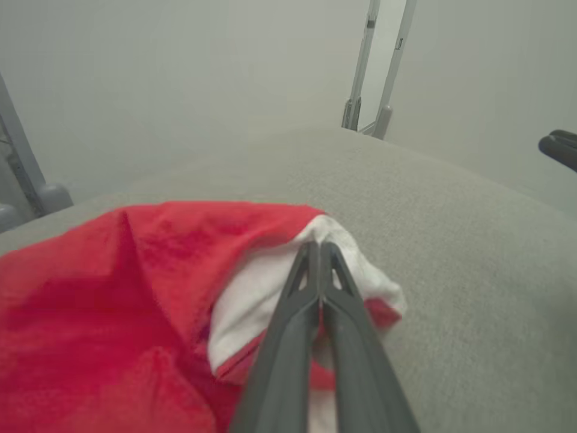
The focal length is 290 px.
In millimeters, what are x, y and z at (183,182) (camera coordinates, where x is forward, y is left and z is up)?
(309, 103, 33)

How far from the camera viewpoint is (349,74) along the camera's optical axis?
3.472 feet

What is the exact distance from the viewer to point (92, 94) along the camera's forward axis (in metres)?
0.513

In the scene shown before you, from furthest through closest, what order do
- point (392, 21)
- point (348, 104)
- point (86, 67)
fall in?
point (348, 104) → point (392, 21) → point (86, 67)

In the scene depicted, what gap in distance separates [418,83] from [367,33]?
0.832 ft

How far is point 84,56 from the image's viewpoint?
47.9 cm

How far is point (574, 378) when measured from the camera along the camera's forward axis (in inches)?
6.51

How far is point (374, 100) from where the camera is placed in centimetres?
104.3

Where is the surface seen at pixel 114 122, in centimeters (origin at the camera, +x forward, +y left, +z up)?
(55.8, 30.4, 16.5)

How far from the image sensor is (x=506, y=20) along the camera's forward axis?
63.8 cm

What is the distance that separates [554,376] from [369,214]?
0.186 meters

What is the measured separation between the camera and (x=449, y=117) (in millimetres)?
861

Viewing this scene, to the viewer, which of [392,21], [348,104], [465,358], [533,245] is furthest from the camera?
[348,104]

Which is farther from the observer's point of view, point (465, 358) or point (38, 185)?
point (38, 185)

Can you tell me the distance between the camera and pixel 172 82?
60.2 centimetres

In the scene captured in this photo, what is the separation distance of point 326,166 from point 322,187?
0.194 ft

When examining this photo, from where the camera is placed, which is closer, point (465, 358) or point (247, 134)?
point (465, 358)

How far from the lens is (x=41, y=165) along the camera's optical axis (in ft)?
1.653

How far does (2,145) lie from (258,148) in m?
0.373

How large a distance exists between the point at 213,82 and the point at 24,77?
12.71 inches

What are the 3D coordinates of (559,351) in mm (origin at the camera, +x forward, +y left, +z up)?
(181, -195, -98)

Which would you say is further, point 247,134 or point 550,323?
point 247,134

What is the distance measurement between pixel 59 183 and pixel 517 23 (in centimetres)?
100.1
